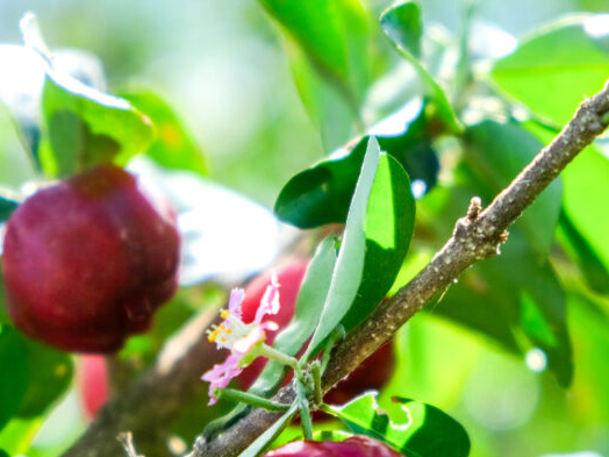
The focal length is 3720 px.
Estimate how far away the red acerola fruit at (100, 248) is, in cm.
43.9
